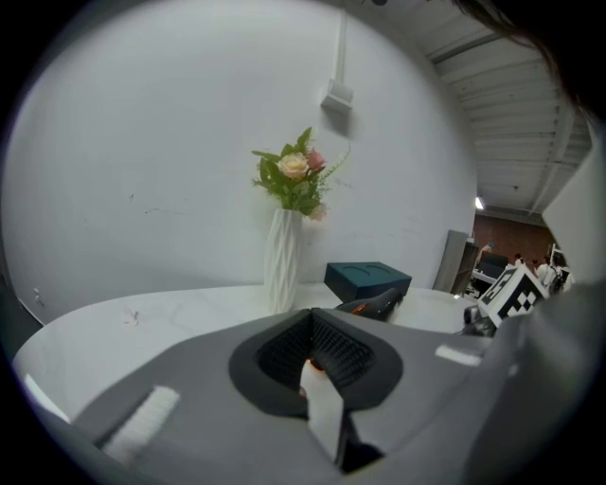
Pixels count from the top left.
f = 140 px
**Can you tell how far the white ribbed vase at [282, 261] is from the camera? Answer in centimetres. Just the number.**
23.9

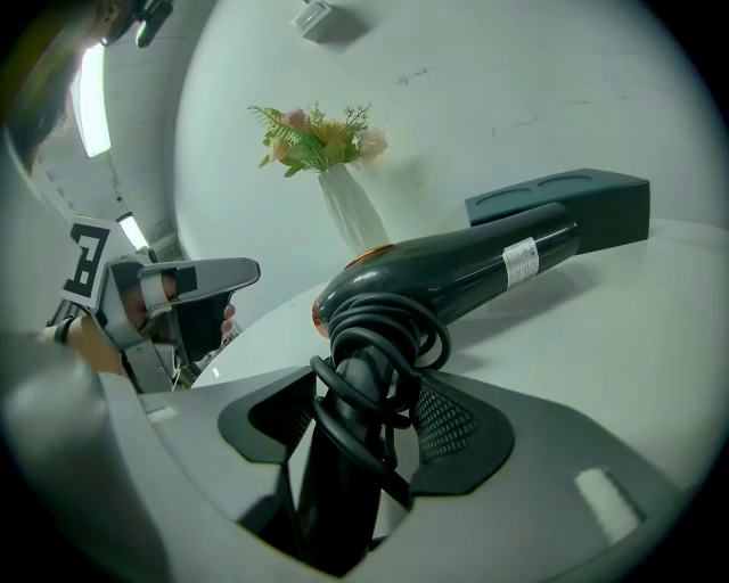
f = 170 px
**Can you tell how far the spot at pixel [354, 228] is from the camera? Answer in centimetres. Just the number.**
25.4

